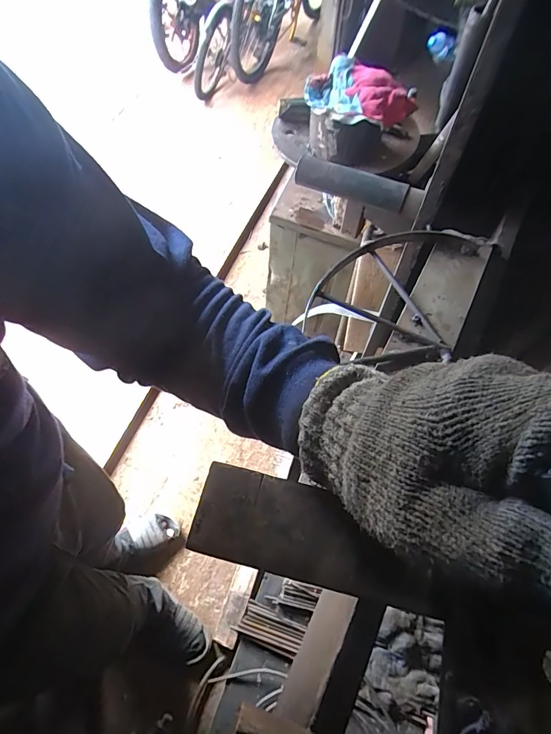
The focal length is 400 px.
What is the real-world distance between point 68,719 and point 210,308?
105.5 cm

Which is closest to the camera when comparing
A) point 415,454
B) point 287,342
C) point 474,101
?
point 415,454

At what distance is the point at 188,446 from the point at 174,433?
69 millimetres

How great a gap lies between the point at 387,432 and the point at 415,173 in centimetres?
64.5

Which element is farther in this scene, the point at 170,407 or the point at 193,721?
the point at 170,407

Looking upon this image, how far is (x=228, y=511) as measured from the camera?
22.1cm

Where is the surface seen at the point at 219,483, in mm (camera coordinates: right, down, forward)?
(-32, 67, 229)

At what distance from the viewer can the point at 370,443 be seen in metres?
0.163

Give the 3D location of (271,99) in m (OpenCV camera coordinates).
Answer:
(-0.022, -1.559, 2.303)

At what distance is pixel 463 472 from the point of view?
0.457 ft

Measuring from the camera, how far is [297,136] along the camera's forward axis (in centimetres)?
66.0

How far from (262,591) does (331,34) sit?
2.772 m

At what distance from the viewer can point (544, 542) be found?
0.397 ft

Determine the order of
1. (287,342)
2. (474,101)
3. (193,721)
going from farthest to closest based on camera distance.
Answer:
(193,721)
(474,101)
(287,342)

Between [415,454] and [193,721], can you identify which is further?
[193,721]

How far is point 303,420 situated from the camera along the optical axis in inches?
8.04

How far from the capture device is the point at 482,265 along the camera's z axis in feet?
1.206

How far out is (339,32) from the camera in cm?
222.3

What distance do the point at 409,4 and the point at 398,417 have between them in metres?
2.735

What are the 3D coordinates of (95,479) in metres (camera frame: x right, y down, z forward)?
(-0.295, 0.184, 0.648)

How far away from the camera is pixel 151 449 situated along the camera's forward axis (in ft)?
4.176

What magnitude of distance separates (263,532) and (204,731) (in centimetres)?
106.0
